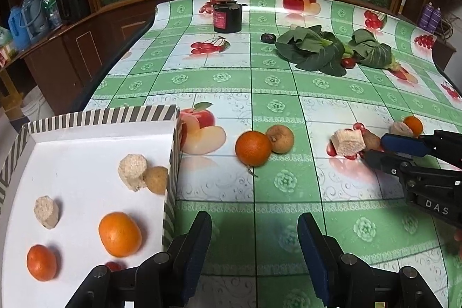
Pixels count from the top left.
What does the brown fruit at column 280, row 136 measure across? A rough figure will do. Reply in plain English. A grasp on the brown fruit at column 280, row 136 requires a jaw opening of about 22 millimetres.
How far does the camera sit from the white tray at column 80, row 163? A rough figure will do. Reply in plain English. In camera coordinates, the white tray at column 80, row 163 has a depth of 173 millimetres.
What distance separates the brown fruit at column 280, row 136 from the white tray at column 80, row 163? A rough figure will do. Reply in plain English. The brown fruit at column 280, row 136 and the white tray at column 80, row 163 sit about 208 millimetres from each other.
